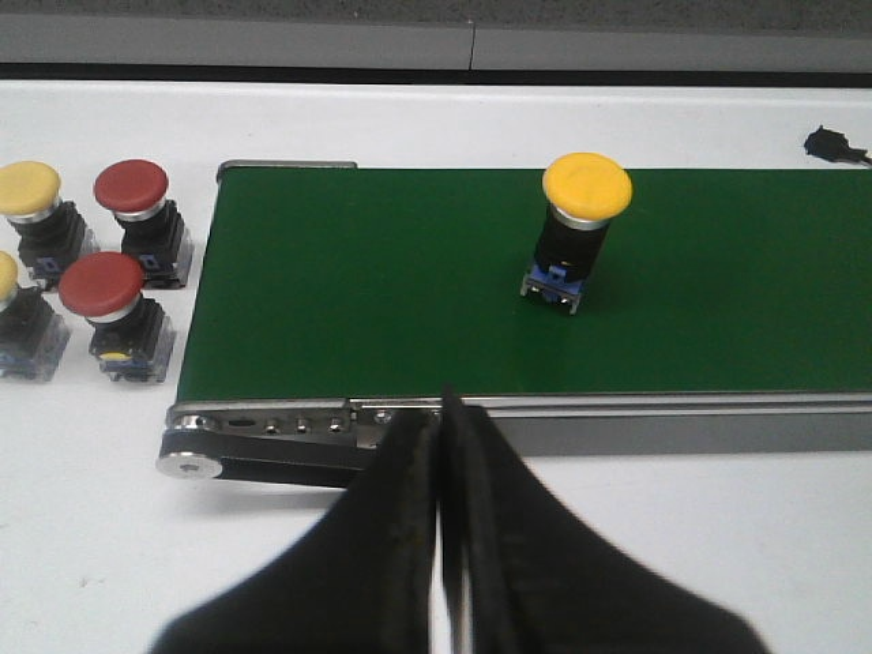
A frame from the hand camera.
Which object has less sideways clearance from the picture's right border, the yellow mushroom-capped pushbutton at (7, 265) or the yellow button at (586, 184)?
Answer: The yellow button.
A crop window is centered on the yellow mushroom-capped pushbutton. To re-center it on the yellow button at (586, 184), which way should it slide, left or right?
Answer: Right.
